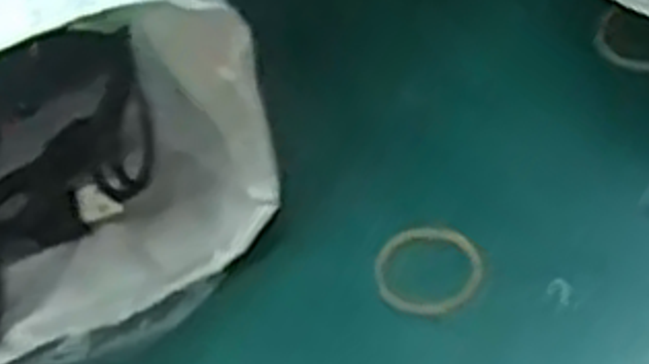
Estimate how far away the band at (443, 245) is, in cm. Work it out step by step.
Endpoints: (373, 272), (485, 272)
True size ≈ 3.3 cm
Size in the image = 485 - 373 = 112 px
Focal length ≈ 1360 px
Depth = focal length · true size / size in the image = 1360 · 3.3 / 112 = 40.1 cm
